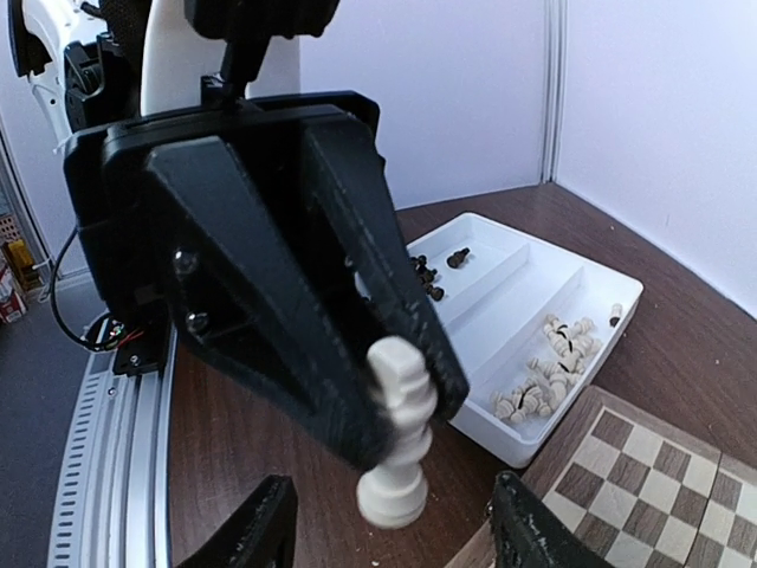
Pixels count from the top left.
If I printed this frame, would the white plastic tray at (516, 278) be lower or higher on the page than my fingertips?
higher
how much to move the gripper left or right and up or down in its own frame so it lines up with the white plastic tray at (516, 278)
right 16.3 centimetres, down 10.6 centimetres
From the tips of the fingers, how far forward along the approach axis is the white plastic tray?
38.7 centimetres
